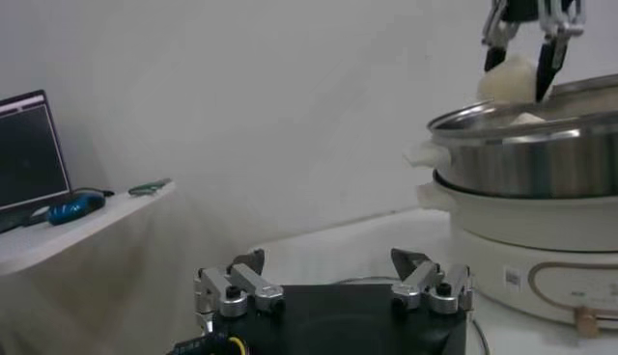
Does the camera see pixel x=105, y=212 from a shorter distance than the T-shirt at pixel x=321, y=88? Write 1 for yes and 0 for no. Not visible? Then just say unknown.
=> unknown
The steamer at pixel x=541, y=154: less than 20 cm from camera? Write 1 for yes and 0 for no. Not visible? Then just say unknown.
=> 0
